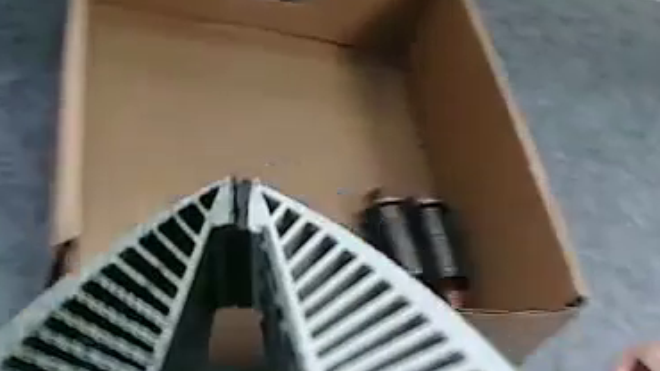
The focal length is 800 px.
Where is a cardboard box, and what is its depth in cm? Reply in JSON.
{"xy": [495, 132], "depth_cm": 34.4}
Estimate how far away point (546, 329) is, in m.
0.29
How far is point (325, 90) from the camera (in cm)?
41.9
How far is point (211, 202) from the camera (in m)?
0.13
